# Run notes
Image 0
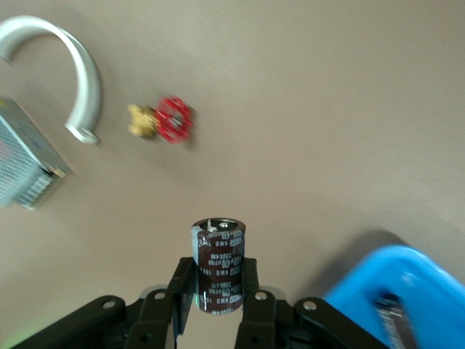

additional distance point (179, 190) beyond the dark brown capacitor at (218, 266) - 22.1 centimetres
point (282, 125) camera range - 32.6 centimetres
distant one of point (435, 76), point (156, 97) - point (156, 97)
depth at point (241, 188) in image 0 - 34.8 centimetres
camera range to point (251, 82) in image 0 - 32.6 centimetres
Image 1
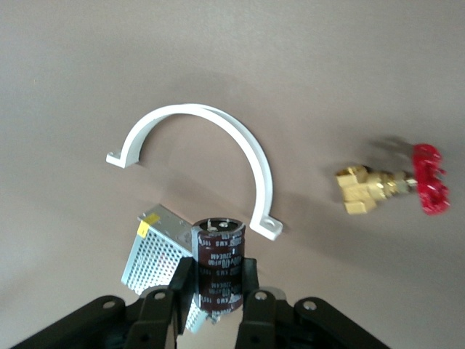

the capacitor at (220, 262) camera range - 14.4 centimetres
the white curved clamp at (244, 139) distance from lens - 24.2 centimetres
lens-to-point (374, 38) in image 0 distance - 29.4 centimetres
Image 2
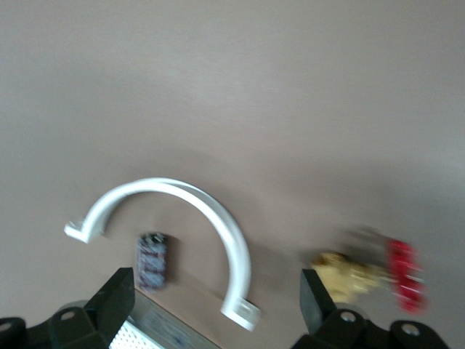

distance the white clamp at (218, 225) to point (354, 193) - 11.5 centimetres
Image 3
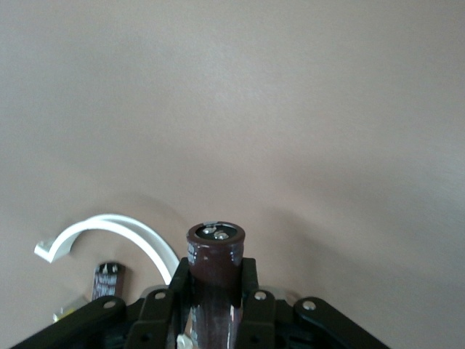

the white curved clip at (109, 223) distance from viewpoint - 27.3 centimetres
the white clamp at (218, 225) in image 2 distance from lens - 23.3 centimetres
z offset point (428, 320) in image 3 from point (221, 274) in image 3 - 9.3 centimetres
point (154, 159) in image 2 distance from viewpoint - 26.4 centimetres
